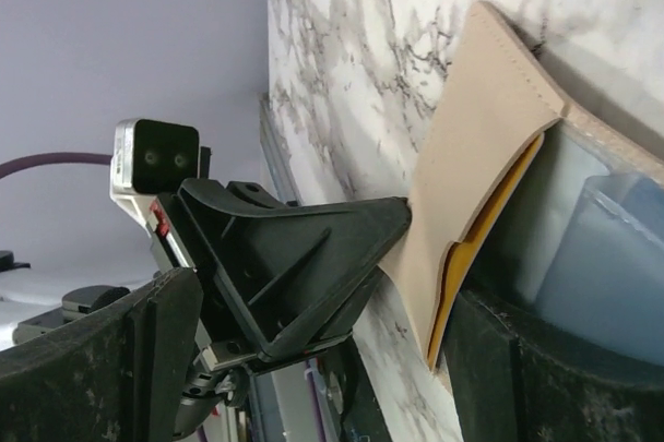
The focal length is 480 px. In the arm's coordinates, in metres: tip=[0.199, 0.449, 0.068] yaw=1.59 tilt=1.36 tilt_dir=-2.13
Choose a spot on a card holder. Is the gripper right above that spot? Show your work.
Card holder: pixel (654, 289)
Spot straight below the gripper: (461, 259)
Gap right in the picture ≈ 0.069 m
Gap up in the picture ≈ 0.022 m, ignoring height (the point only appears below the landing spot because of the viewpoint)
Picture right, in the arm's axes = (cos(yaw), sin(yaw)) = (cos(1.59), sin(1.59)) = (-0.019, 1.000)
Picture up, in the arm's axes = (-sin(yaw), cos(yaw)) = (-1.000, -0.019)
Move = gap right × picture right + gap up × picture up = 0.069 × (-0.019, 1.000) + 0.022 × (-1.000, -0.019) = (-0.023, 0.069) m
Target = tip + move = (0.199, 0.449) + (-0.023, 0.069) = (0.176, 0.518) m
Distance to move = √((-0.023)² + 0.069²) = 0.073 m
Lined up (within 0.02 m)? 0.073 ≥ 0.02, so no
